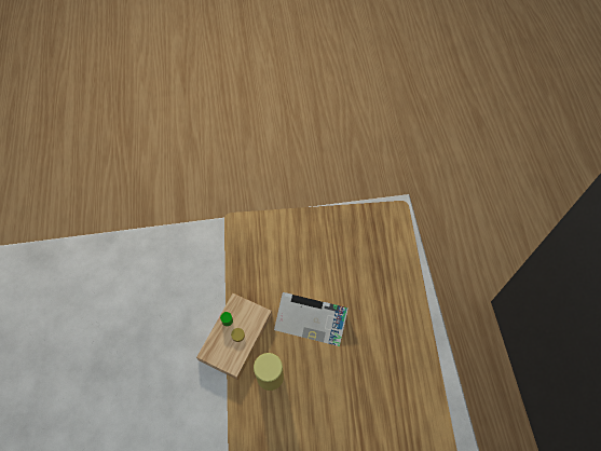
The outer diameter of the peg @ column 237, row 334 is 1.8 centimetres.
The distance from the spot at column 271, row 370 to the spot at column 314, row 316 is 10.8 centimetres.
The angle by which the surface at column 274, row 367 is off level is 1 deg.
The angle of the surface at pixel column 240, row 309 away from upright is 90 deg.
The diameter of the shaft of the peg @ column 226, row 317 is 1.6 centimetres.
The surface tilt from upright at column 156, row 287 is 90 deg.
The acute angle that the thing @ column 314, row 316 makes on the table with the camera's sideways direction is 14 deg.
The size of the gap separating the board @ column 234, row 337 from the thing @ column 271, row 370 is 1.9 centimetres.
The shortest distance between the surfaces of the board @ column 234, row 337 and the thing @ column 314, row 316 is 0.8 centimetres.
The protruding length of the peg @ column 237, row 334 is 0.6 centimetres.
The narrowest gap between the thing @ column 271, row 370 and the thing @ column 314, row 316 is 4.5 centimetres.
